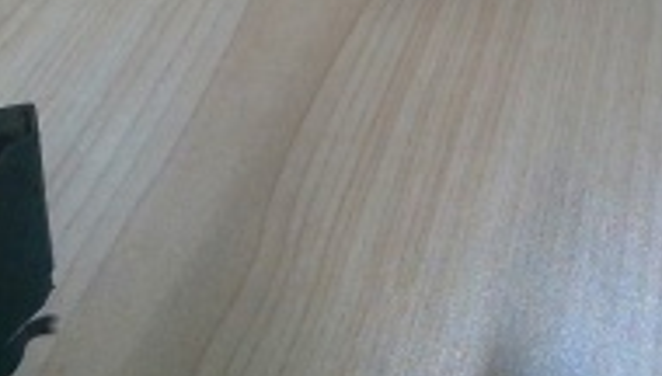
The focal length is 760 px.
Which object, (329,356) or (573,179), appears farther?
(573,179)

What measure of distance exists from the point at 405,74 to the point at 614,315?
6.0 centimetres

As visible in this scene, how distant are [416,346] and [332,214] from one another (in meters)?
0.027

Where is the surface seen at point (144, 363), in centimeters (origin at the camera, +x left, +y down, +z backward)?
(2.9, 2.7, -11.8)

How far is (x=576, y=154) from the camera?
14.7cm

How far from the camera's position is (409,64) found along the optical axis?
0.155 meters

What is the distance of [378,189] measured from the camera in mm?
139

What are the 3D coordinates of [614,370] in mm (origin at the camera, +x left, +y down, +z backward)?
(-46, 29, -125)

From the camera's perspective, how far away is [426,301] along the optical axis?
0.128 metres

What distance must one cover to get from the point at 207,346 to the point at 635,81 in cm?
10.3

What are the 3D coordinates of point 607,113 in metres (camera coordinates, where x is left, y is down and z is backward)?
(-0.056, -0.015, -0.153)

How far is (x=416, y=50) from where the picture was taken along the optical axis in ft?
0.515

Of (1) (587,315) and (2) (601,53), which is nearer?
(1) (587,315)

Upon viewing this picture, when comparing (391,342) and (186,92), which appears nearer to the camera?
(391,342)

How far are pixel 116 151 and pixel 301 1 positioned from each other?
0.053 metres

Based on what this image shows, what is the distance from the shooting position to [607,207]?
0.141 m

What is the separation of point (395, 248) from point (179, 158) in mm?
42

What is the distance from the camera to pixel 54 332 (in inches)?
4.69

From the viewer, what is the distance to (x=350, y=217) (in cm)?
13.5

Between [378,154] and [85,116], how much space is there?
0.055 metres

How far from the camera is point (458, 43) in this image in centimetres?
15.9
